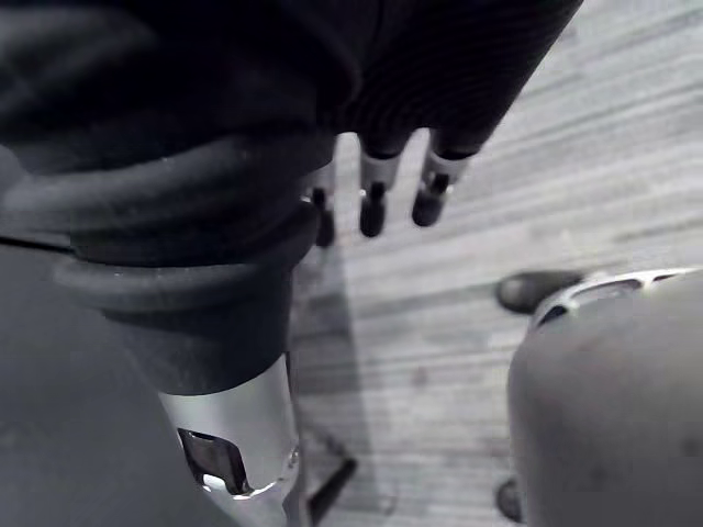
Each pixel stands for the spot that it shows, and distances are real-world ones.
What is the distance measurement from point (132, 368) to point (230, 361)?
10.48 inches

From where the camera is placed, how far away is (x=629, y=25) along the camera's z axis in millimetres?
494

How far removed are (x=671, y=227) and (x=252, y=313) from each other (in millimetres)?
643

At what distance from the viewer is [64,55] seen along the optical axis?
0.032 metres

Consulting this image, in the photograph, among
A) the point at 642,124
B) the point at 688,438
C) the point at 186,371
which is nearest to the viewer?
the point at 186,371

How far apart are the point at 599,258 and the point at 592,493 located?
1.602 ft

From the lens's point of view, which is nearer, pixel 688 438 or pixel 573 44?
pixel 688 438

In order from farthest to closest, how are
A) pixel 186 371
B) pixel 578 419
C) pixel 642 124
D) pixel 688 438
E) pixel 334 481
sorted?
pixel 334 481 → pixel 642 124 → pixel 578 419 → pixel 688 438 → pixel 186 371

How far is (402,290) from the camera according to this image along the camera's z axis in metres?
0.644

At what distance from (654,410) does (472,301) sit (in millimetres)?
481

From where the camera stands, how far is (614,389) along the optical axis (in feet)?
0.440

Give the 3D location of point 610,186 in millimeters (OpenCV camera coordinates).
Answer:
(412, -139, 502)

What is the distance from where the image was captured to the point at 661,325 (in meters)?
0.138

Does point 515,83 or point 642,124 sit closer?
point 515,83

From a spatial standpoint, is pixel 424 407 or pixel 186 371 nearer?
pixel 186 371

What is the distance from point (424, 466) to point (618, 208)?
0.545 m

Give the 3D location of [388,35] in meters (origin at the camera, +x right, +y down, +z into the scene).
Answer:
(0.008, -0.042, 0.057)

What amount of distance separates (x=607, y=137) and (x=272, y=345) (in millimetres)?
651

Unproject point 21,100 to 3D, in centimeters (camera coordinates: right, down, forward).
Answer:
(-3.5, -1.9, 3.5)

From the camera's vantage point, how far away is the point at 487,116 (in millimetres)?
94

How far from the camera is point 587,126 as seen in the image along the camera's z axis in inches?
20.37

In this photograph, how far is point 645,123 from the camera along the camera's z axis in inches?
19.06

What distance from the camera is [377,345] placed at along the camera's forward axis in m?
0.665
